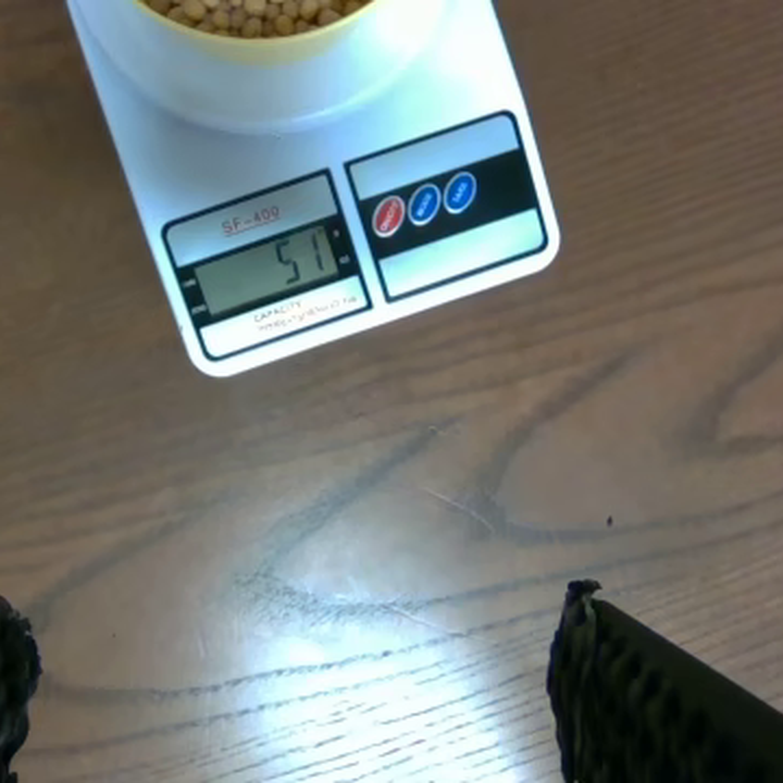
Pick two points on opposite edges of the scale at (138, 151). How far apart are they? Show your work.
Actual size ≈ 15.0 cm
Edges: (133, 194), (512, 67)
Apparent size = √((512 − 133)² + (194 − 67)²) = 400 px
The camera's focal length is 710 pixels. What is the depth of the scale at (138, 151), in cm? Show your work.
Depth = focal length × actual size ÷ apparent size = 710 × 15.0 ÷ 400 = 26.6 cm
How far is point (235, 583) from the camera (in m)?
0.29
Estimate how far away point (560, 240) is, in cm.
28.7
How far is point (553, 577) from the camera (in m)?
0.29
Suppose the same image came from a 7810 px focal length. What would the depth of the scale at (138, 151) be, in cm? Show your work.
Depth = focal length × actual size ÷ apparent size = 7810 × 15.0 ÷ 400 = 292.9 cm
